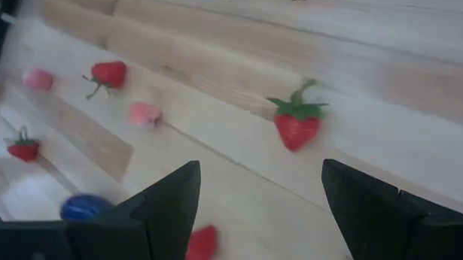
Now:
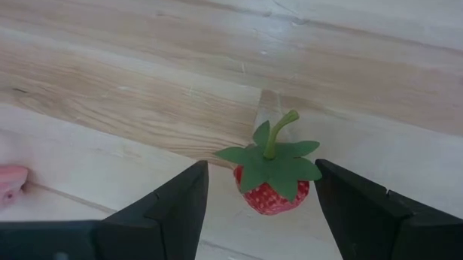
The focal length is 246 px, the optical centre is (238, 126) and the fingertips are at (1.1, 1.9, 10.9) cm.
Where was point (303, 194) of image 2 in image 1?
[313, 128]
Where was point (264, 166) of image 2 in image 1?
[293, 111]
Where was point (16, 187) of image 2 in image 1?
[154, 117]
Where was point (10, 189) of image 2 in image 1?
[151, 116]
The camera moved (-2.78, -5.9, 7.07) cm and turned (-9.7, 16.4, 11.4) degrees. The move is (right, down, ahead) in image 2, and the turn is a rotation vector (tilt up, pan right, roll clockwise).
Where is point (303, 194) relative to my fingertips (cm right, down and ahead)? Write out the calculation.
In image 1: (313, 128)
Lens distortion: small
Without the rotation = (313, 128) rotated by (9.7, -16.4, -11.4) degrees = (236, 79)
Disparity in y = 79 - 194 = -115 px
Pixels from centre = 79 - 126 = -47 px
Depth = (focal length × move down - pixels from centre × move ahead) / disparity = (246 × (-5.9) - (-47) × 7.07) / (-115) = (-1451.4 - (-332.29)) / (-115) = -1119.11 / (-115) = 9.7 cm
Right of the camera = (x - centre x) × depth / focal length = (303 - 238) × 9.7 / 246 = 2.6 cm
Down from the camera = (y - centre y) × depth / focal length = (194 - 126) × 9.7 / 246 = 2.7 cm
From the fingertips = (right, down, depth) - fingertips = (2.6, 2.7, 9.7) - (1.1, 1.9, 10.9) = (1.5, 0.8, -1.2) cm
If I closed now, would that point be between the fingertips? yes
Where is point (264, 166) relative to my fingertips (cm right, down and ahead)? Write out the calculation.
In image 1: (293, 111)
Lens distortion: small
Without the rotation = (293, 111) rotated by (9.7, -16.4, -11.4) degrees = (214, 65)
Disparity in y = 65 - 166 = -101 px
Pixels from centre = 65 - 126 = -61 px
Depth = (focal length × move down - pixels from centre × move ahead) / disparity = (246 × (-5.9) - (-61) × 7.07) / (-101) = (-1451.4 - (-431.27)) / (-101) = -1020.13 / (-101) = 10.1 cm
Right of the camera = (x - centre x) × depth / focal length = (264 - 238) × 10.1 / 246 = 1.1 cm
Down from the camera = (y - centre y) × depth / focal length = (166 - 126) × 10.1 / 246 = 1.6 cm
From the fingertips = (right, down, depth) - fingertips = (1.1, 1.6, 10.1) - (1.1, 1.9, 10.9) = (0.0, -0.3, -0.8) cm
If I closed now, would that point be between the fingertips? yes
